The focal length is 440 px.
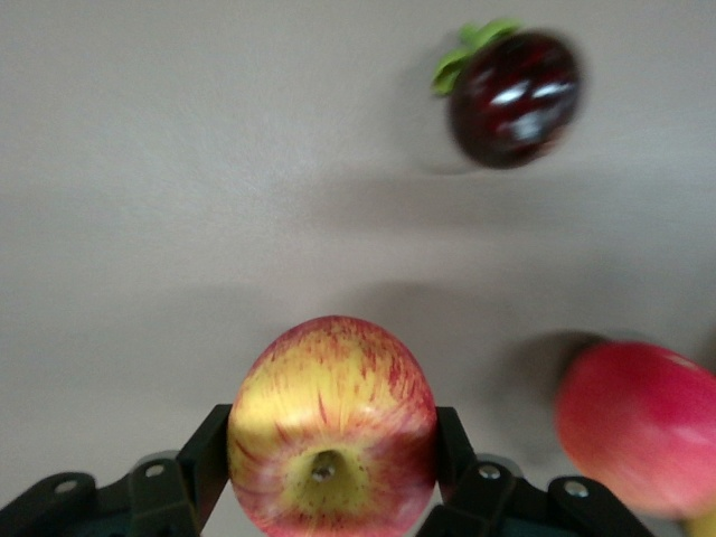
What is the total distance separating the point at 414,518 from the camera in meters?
0.138

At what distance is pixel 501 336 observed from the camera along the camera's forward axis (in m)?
0.253

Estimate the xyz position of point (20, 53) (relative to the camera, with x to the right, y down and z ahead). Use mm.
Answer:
(-183, -118, 232)

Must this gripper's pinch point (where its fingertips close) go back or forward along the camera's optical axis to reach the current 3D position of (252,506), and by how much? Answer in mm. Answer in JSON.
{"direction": "back", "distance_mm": 30}

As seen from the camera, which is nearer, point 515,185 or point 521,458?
point 515,185

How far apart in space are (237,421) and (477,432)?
0.582 ft

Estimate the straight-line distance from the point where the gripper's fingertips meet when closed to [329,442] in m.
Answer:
0.038

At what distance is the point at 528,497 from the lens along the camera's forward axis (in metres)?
0.108

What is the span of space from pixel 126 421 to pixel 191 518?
22.2cm

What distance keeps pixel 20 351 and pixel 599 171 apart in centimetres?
35.5

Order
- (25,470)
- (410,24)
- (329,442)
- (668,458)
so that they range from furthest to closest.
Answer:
(25,470) > (410,24) > (668,458) > (329,442)

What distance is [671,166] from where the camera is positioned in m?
0.232

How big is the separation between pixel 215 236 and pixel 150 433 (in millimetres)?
135

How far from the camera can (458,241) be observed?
24.4 cm

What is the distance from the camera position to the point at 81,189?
0.245 m

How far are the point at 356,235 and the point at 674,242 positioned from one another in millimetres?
177

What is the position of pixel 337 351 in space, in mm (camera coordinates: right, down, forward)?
(-8, 25, 139)

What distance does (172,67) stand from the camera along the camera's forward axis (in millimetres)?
231

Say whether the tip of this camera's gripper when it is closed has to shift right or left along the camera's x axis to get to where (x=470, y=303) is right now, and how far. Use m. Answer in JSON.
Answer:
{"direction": "right", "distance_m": 0.073}

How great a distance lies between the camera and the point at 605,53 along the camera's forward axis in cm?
22.3

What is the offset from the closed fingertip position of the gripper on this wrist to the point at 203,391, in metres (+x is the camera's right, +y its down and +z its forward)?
(-0.087, 0.010, 0.102)

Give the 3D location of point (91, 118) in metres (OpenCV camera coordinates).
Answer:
(-0.149, -0.086, 0.237)

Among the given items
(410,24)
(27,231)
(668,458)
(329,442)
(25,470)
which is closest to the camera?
(329,442)

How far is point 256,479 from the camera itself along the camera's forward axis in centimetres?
13.1

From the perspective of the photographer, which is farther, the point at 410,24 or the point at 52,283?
the point at 52,283

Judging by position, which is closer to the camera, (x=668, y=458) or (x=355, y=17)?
(x=668, y=458)

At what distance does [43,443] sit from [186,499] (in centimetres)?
25.4
